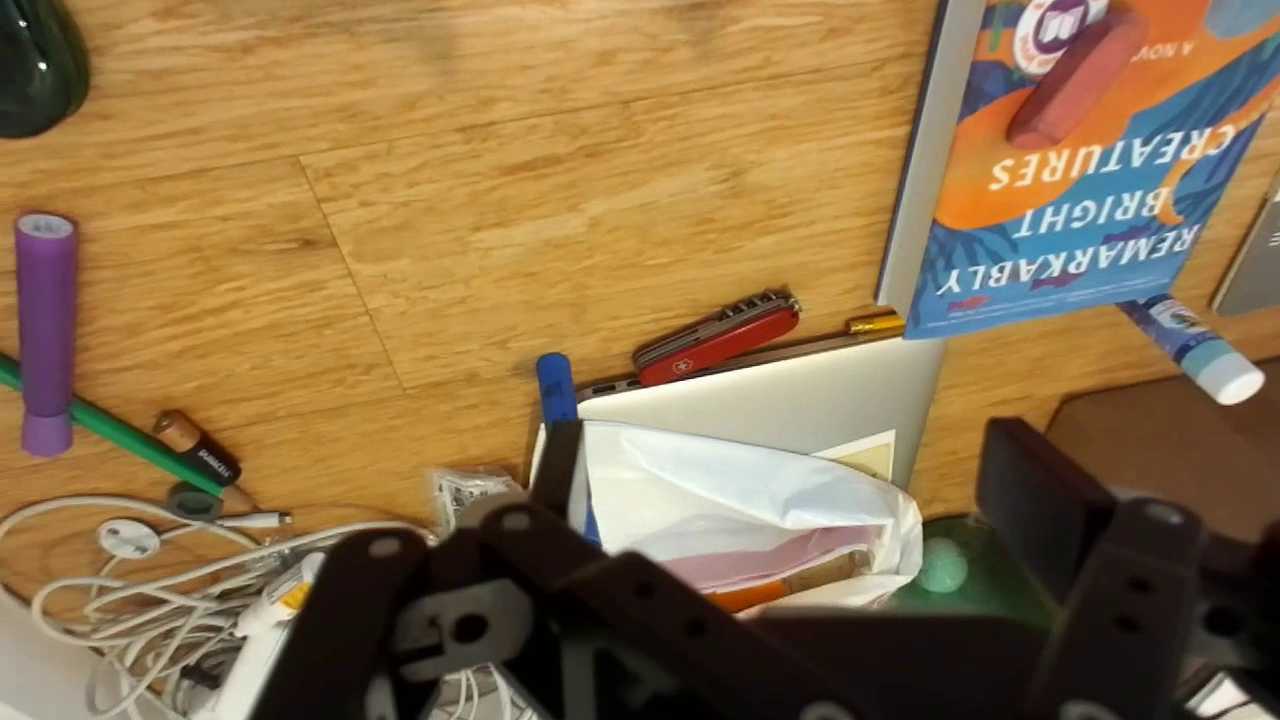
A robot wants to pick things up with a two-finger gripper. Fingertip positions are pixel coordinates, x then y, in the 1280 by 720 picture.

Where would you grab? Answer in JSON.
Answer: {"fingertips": [[504, 376], [598, 357]]}

